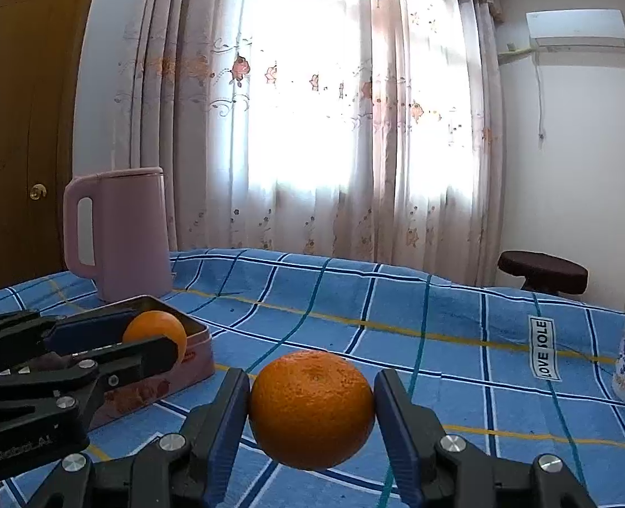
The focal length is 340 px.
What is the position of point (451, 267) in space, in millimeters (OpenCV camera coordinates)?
(881, 72, 2043)

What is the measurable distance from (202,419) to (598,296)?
8.379 ft

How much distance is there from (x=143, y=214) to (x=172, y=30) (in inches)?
35.24

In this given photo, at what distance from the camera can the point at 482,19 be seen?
1.89 m

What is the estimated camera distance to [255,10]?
1101 millimetres

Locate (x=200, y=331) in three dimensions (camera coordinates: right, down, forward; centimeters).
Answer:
(-11.3, 7.7, 32.4)

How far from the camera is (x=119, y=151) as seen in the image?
3.051 ft

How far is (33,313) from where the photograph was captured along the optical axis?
147 millimetres

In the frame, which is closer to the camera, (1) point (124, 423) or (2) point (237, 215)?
(1) point (124, 423)

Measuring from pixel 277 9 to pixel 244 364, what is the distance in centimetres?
142.1

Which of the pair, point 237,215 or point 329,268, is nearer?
point 329,268

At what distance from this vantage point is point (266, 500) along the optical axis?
0.17m

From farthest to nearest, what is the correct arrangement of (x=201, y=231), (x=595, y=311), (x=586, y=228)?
(x=586, y=228)
(x=201, y=231)
(x=595, y=311)

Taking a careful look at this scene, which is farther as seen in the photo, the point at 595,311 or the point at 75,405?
the point at 595,311

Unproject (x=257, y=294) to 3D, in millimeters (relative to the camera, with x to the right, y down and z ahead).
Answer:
(-82, 59, 505)

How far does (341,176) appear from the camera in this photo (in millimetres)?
1506

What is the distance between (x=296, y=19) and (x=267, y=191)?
784 millimetres

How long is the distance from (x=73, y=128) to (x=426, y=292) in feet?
3.98

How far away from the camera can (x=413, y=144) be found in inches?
66.04

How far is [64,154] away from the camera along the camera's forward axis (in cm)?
92.7

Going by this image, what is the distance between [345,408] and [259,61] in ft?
4.40

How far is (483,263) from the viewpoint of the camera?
2.21m

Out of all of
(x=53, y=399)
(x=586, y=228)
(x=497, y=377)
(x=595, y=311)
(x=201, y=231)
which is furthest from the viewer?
(x=586, y=228)
